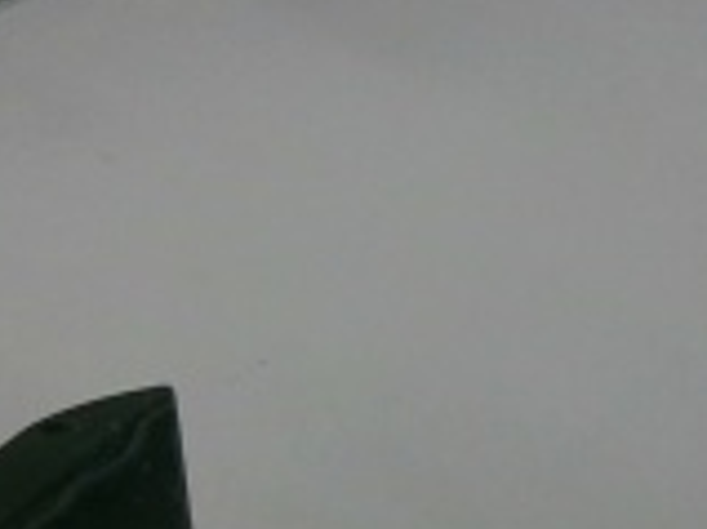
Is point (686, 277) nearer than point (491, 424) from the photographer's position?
No

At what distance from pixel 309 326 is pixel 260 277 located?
0.068 feet

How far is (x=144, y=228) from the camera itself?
0.846 ft

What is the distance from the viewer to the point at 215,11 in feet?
1.089

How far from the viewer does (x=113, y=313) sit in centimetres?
23.8

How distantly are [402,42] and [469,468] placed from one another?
15.8 cm

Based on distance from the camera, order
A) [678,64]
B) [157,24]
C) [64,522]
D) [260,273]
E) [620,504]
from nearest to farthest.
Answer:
[64,522]
[620,504]
[260,273]
[678,64]
[157,24]

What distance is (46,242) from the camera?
0.259m

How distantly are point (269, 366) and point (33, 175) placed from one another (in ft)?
0.325

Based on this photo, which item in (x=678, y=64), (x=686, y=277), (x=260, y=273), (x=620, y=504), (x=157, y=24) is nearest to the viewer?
(x=620, y=504)

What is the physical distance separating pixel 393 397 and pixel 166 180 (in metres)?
0.098

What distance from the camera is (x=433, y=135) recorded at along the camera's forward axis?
0.270m

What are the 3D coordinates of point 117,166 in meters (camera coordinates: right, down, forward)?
(-0.059, -0.025, 0.277)

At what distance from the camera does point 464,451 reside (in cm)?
19.3

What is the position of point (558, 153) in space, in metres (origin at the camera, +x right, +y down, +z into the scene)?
(0.055, -0.030, 0.257)

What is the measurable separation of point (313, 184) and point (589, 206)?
0.072 m

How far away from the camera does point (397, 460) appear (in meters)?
0.194

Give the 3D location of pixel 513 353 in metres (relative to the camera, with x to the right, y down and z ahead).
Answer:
(0.035, 0.019, 0.210)

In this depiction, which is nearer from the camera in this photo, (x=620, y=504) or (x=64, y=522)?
(x=64, y=522)

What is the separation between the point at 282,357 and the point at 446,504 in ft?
0.177

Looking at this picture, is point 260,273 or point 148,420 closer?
point 148,420

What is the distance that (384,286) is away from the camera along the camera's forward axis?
231mm

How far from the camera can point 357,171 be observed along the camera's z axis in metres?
0.263
